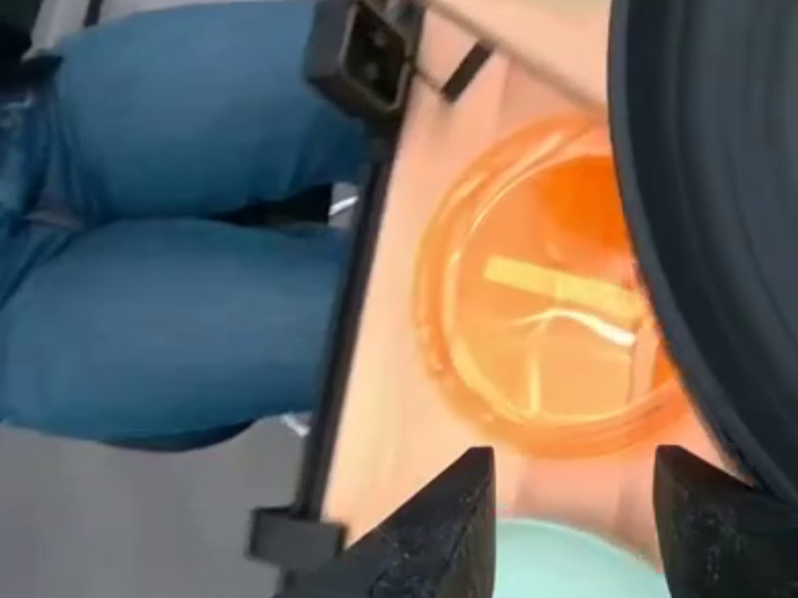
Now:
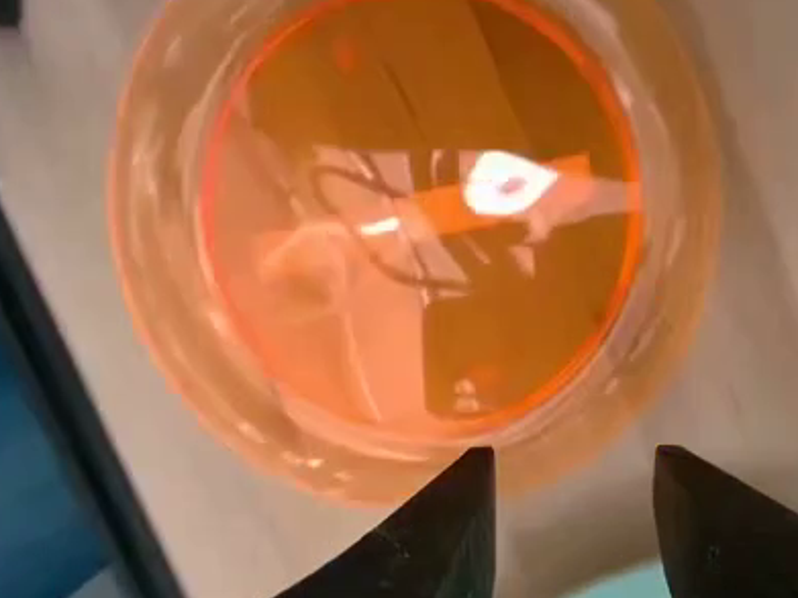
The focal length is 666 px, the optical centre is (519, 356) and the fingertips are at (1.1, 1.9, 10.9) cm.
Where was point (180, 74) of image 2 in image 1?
[500, 167]
